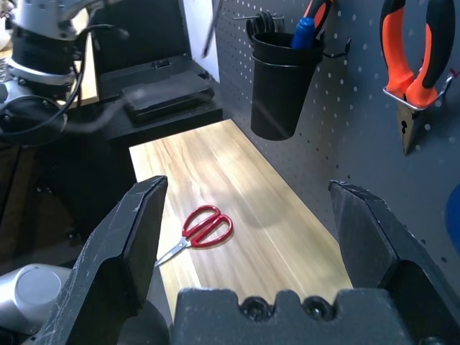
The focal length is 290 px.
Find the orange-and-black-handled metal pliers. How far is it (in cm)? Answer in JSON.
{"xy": [320, 14], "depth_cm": 31.6}
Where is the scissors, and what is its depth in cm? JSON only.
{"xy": [205, 228], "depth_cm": 51.9}
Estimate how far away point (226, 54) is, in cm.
68.7
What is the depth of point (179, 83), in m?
1.19
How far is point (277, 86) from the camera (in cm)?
32.0
